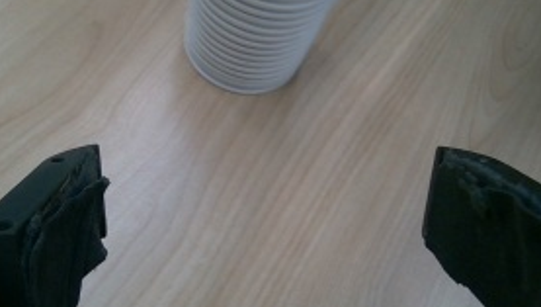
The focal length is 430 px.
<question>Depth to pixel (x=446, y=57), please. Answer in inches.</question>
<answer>About 11.6 inches from the camera.</answer>
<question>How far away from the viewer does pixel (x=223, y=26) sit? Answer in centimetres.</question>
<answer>Estimated at 20.1 centimetres.</answer>
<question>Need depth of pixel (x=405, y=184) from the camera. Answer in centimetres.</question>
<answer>I'd estimate 24.8 centimetres.</answer>
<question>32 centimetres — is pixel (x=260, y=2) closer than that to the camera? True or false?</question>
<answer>True</answer>
